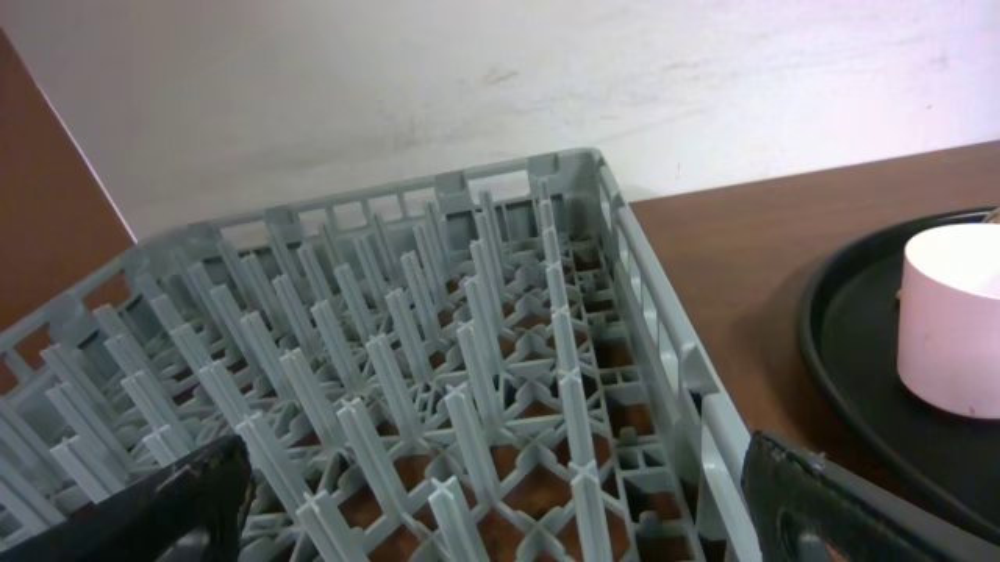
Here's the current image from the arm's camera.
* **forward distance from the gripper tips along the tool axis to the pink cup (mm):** 142
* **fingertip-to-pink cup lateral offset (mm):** 216 to the right
